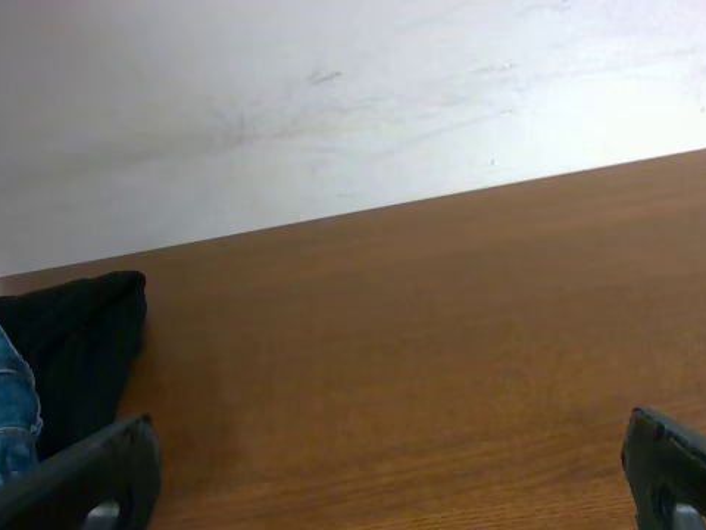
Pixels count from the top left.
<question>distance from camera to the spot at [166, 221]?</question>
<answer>25.8 in</answer>
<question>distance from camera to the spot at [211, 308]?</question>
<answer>19.9 in</answer>
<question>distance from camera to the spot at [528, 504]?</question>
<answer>9.8 in</answer>
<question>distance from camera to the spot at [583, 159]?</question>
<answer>23.2 in</answer>
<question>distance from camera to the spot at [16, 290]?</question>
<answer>25.9 in</answer>
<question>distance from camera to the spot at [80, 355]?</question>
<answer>14.9 in</answer>
